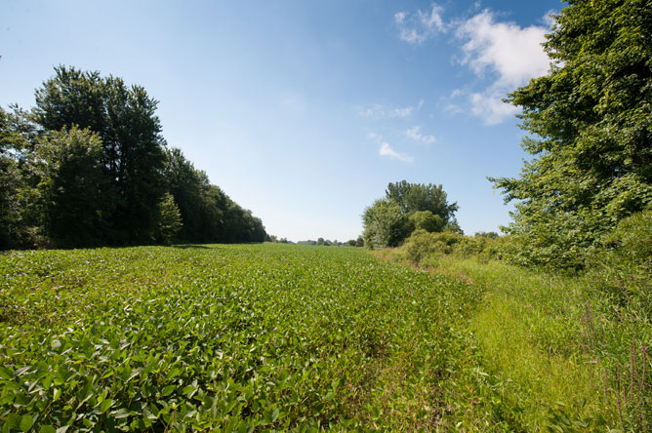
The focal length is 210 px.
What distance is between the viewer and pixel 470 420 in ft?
8.50

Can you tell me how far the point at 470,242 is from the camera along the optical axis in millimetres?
17656

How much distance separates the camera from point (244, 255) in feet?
51.7

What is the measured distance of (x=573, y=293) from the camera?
5.77 meters

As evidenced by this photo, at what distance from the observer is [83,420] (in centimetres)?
162

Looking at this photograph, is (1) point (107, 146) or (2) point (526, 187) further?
(1) point (107, 146)

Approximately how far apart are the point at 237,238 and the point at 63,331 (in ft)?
217

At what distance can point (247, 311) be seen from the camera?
4512 mm

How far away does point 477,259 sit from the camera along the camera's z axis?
14.7m

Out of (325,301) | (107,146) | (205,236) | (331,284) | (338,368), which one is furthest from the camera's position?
(205,236)

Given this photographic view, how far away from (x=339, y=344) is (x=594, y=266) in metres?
8.66

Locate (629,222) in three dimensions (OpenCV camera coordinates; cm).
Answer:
(828, 17, 577)

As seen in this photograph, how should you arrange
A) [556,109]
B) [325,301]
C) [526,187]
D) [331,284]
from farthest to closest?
[526,187]
[556,109]
[331,284]
[325,301]

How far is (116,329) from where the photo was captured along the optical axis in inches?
125

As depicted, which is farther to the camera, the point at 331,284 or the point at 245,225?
the point at 245,225

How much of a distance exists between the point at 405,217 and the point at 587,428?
34.2 meters

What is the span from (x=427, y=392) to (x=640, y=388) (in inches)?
78.9

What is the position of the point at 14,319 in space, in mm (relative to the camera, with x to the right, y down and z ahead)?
(-6097, 2013, 4129)

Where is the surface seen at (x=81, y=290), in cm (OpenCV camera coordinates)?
(-667, 201, 576)

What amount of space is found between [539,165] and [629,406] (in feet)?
44.4

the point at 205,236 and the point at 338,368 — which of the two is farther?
the point at 205,236

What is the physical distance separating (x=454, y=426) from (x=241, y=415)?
2.46m

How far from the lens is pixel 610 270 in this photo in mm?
5574
